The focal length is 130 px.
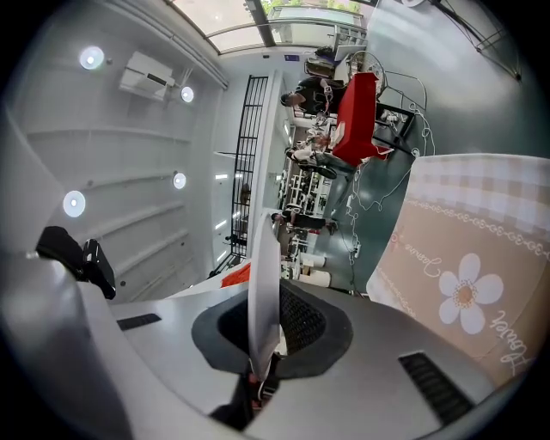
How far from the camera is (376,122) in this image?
116.3 centimetres

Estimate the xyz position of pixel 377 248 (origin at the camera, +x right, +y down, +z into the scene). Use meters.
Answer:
(1.193, 0.370, 1.290)

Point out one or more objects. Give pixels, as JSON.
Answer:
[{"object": "tan cloth", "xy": [464, 257]}, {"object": "plate", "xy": [263, 276]}]

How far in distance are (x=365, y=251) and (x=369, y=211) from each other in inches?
22.23

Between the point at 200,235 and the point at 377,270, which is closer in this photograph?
the point at 377,270

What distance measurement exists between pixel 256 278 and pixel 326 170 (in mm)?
2780

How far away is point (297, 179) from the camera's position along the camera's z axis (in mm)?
4547

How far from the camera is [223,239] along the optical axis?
273.71 inches

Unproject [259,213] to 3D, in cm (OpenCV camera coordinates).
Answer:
(-64.2, -14.2, 489.2)

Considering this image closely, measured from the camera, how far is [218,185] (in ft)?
18.77

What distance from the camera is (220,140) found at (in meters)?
4.56

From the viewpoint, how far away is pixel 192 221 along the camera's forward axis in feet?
18.39

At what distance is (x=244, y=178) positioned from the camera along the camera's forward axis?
15.979ft

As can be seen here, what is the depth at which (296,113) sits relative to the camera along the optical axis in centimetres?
525.7

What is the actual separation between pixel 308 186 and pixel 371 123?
11.995ft

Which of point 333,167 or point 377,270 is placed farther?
point 333,167

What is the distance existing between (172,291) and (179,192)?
4.60m

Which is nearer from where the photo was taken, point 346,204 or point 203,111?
point 346,204
